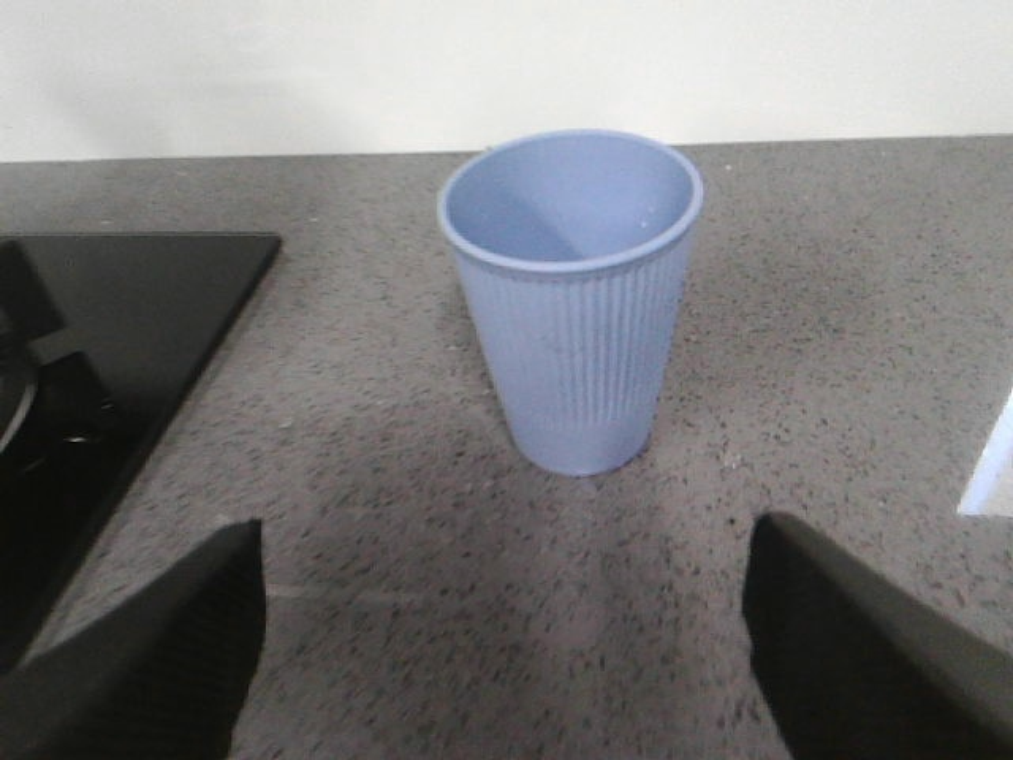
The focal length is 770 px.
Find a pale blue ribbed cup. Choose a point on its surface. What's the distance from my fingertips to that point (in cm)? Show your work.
Where the fingertips would meet: at (517, 574), depth ≈ 11.7 cm
Pale blue ribbed cup: at (567, 225), depth ≈ 28.2 cm
Forward = object depth - fingertip depth = 28.2 - 11.7 = 16.5 cm
Right of the fingertips ≈ 1.9 cm
Down from the fingertips ≈ -8.2 cm
Distance = √(forward² + right² + down²) = √(16.5² + 1.9² + (-8.2)²) = 18.5 cm
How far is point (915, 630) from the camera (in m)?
0.081
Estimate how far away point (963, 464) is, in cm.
27.9
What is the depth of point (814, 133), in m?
0.454
